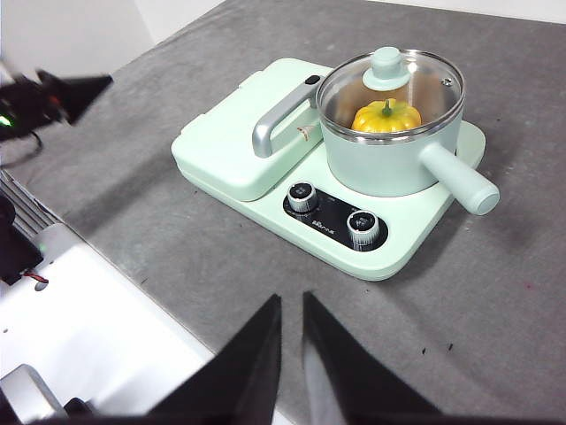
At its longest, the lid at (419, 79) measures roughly 15.8 cm.
